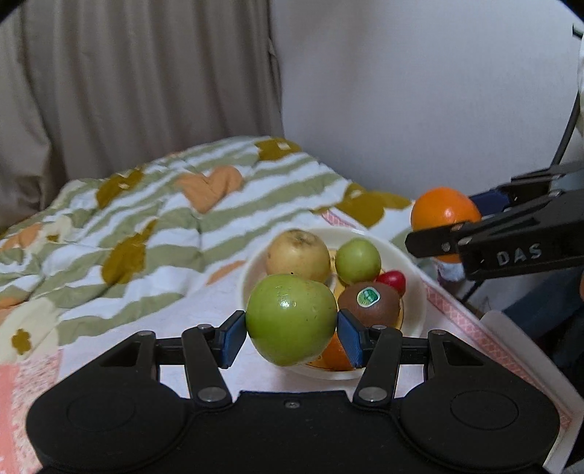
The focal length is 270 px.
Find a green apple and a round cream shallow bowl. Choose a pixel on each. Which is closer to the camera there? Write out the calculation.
Green apple: at (291, 313), depth ~ 12.9 cm
Round cream shallow bowl: at (333, 236), depth ~ 34.6 cm
Comparison: 12.9 < 34.6
Closer to the camera: green apple
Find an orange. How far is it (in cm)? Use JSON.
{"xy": [442, 206], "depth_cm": 16.2}
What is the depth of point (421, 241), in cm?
15.5
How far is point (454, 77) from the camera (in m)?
0.51
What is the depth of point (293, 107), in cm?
114.0
